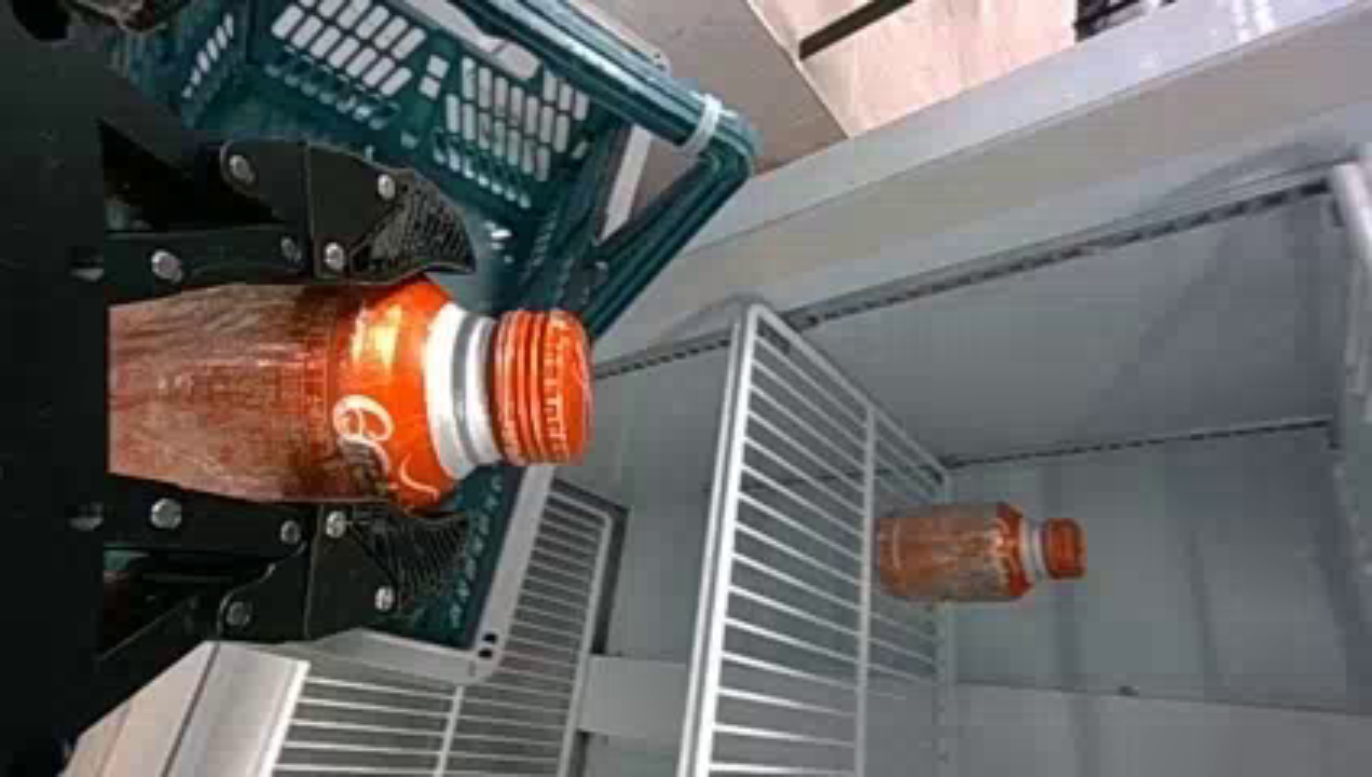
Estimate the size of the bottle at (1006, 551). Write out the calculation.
Physical size ≈ 12.6 cm
Edges: (878, 551), (1082, 551)
Size in pixels = 1082 − 878 = 204 px
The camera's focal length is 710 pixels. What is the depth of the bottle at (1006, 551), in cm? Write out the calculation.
Depth = focal length × physical size / size in pixels = 710 × 12.6 / 204 = 43.9 cm
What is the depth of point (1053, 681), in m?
0.562
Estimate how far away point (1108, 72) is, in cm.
28.7
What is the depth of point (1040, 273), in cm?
38.6
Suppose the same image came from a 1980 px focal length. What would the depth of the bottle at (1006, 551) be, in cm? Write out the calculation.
Depth = focal length × physical size / size in pixels = 1980 × 12.6 / 204 = 122.3 cm
